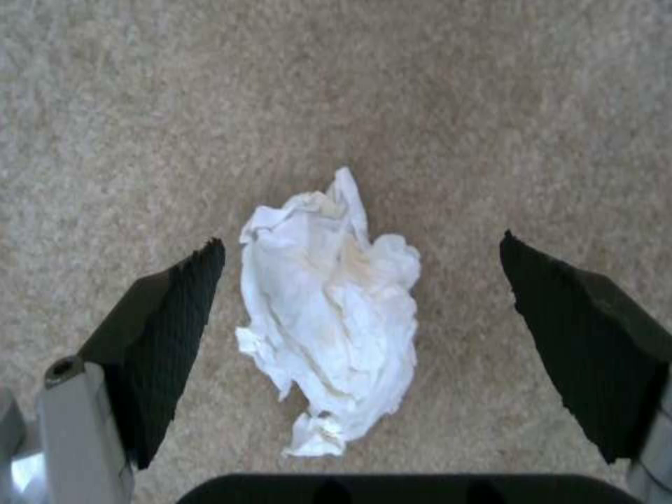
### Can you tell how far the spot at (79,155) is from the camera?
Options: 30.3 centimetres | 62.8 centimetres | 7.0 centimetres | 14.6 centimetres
14.6 centimetres

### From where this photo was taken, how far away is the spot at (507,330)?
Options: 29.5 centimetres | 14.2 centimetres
14.2 centimetres

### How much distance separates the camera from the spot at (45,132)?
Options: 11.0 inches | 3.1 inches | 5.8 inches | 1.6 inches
5.8 inches

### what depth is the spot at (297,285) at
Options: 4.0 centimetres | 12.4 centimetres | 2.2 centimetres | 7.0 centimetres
12.4 centimetres

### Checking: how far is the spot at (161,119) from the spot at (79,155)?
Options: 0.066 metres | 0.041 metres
0.041 metres

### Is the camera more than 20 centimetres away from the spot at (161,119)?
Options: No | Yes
No

